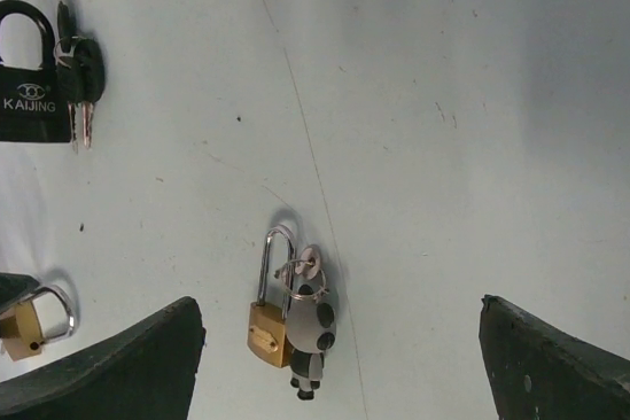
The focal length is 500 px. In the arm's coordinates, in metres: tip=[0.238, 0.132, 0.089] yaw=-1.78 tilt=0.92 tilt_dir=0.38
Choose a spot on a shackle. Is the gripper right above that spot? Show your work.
Shackle: at (8, 7)
Where the gripper would land: (444, 267)
Gap right in the image ≈ -0.276 m
Gap up in the image ≈ 0.142 m
Image right, in the arm's axes = (cos(yaw), sin(yaw)) = (cos(-1.78), sin(-1.78)) = (-0.208, -0.978)
Image up, in the arm's axes = (-sin(yaw), cos(yaw)) = (0.978, -0.208)
Move = gap right × image right + gap up × image up = -0.276 × (-0.208, -0.978) + 0.142 × (0.978, -0.208) = (0.196, 0.240) m
Target = tip + move = (0.238, 0.132) + (0.196, 0.240) = (0.434, 0.372) m
Length of the move = √(0.196² + 0.240²) = 0.310 m
Lined up (within 0.02 m)? 0.310 ≥ 0.02, so no
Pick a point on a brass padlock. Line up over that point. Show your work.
Brass padlock: at (269, 344)
Where the gripper would land: (444, 267)
Gap right in the image ≈ -0.089 m
Gap up in the image ≈ -0.049 m
Image right, in the arm's axes = (cos(yaw), sin(yaw)) = (cos(-1.78), sin(-1.78)) = (-0.208, -0.978)
Image up, in the arm's axes = (-sin(yaw), cos(yaw)) = (0.978, -0.208)
Move = gap right × image right + gap up × image up = -0.089 × (-0.208, -0.978) + (-0.049) × (0.978, -0.208) = (-0.029, 0.097) m
Target = tip + move = (0.238, 0.132) + (-0.029, 0.097) = (0.209, 0.229) m
Length of the move = √((-0.029)² + 0.097²) = 0.101 m
Already lined up (within 0.02 m)? 0.101 ≥ 0.02, so no
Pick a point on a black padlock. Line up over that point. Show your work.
Black padlock: at (18, 115)
Where the gripper would land: (444, 267)
Gap right in the image ≈ -0.280 m
Gap up in the image ≈ 0.076 m
Image right, in the arm's axes = (cos(yaw), sin(yaw)) = (cos(-1.78), sin(-1.78)) = (-0.208, -0.978)
Image up, in the arm's axes = (-sin(yaw), cos(yaw)) = (0.978, -0.208)
Move = gap right × image right + gap up × image up = -0.280 × (-0.208, -0.978) + 0.076 × (0.978, -0.208) = (0.133, 0.258) m
Target = tip + move = (0.238, 0.132) + (0.133, 0.258) = (0.371, 0.390) m
Length of the move = √(0.133² + 0.258²) = 0.290 m
Already lined up (within 0.02 m)? 0.290 ≥ 0.02, so no
